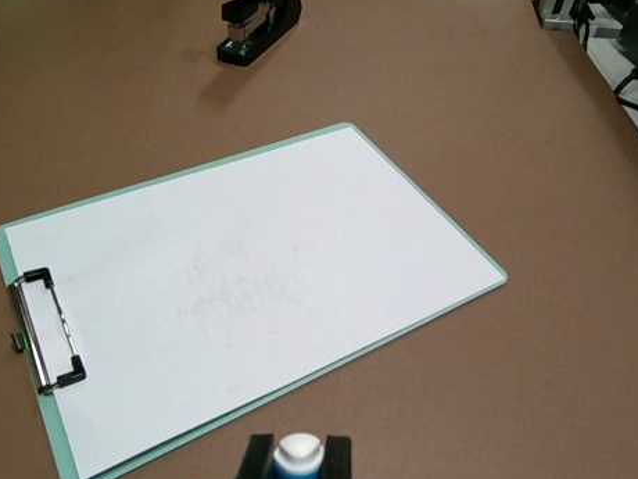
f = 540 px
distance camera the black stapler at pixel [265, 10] 0.581 meters.
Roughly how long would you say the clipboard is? 0.310 meters.
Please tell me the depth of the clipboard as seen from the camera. 0.357 meters.
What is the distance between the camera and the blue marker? 0.138 meters.
